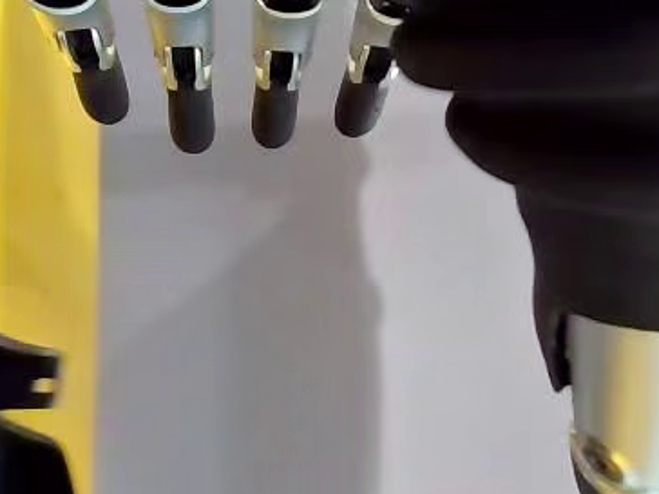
Q1. Estimate depth: the spot at pixel [596, 351].
A1. ~14.2 centimeters

Q2. How far is the spot at pixel [431, 243] from me, looking through this camera?
A2. ~75.6 centimeters

Q3. What's the depth to the spot at pixel [388, 304]?
A3. ~72.7 centimeters

